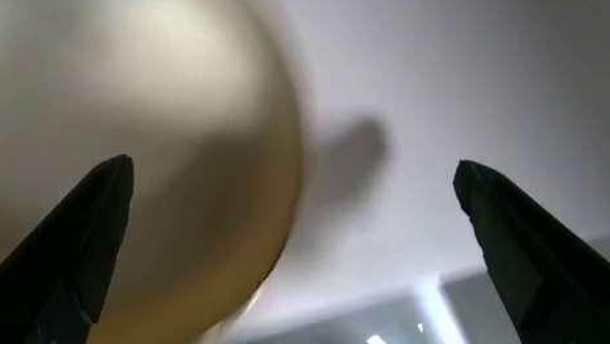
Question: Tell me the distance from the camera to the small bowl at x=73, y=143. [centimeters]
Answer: 16.1 cm

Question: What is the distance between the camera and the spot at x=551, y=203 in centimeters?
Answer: 19.0 cm

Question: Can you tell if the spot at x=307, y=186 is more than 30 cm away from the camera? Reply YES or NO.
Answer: NO

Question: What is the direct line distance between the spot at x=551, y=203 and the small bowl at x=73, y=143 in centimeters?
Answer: 19.9 cm

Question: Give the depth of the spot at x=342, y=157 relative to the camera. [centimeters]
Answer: 17.5 cm

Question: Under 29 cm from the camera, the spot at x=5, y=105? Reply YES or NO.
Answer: YES

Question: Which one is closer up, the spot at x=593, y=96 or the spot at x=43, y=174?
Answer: The spot at x=43, y=174

